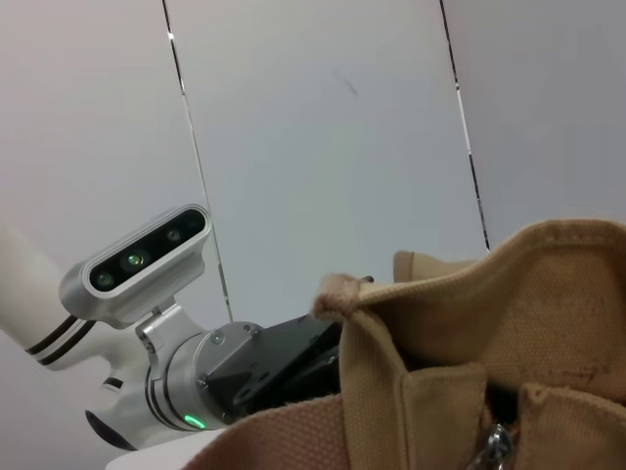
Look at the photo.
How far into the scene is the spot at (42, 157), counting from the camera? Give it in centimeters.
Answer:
69.7 cm
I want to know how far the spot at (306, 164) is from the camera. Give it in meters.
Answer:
0.805 m
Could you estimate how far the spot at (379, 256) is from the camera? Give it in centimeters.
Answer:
84.0 cm
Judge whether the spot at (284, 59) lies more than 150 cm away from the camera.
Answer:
No
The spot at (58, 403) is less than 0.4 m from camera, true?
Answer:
No
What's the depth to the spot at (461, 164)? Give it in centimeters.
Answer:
88.1 cm
